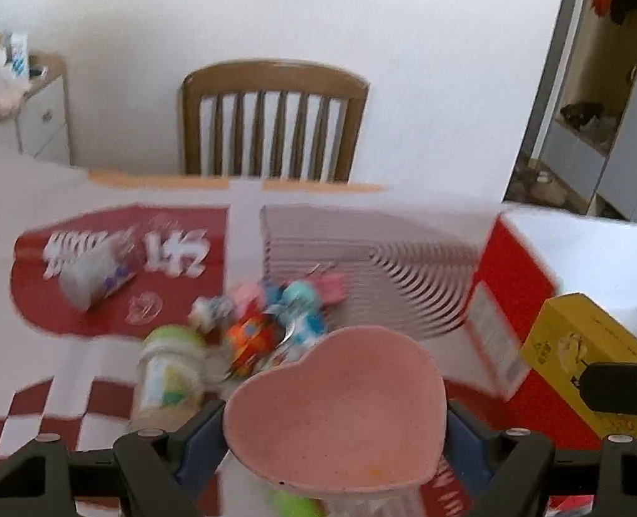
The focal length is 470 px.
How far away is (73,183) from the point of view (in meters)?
0.519

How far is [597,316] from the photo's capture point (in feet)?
0.554

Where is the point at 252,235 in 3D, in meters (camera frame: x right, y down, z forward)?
(-0.063, -0.022, 0.445)

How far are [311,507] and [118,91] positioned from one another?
1098 millimetres

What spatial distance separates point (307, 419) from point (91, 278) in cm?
26.8

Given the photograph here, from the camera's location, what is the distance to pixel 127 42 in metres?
0.978

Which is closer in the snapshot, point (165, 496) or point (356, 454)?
point (165, 496)

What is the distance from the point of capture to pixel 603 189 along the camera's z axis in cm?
229.8

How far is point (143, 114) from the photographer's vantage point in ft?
3.575

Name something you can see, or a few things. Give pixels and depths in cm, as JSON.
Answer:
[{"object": "pink heart dish", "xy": [339, 412], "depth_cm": 14.0}]

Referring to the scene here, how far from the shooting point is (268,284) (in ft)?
1.192

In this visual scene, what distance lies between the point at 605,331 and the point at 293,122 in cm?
108.9

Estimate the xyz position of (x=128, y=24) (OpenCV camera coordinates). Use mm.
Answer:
(-451, -564, 952)

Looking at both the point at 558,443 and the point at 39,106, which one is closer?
the point at 558,443

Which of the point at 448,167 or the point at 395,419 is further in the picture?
the point at 448,167

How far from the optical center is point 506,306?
33.3cm

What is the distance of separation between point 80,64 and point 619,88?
9.562ft

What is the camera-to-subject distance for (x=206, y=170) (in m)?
1.159
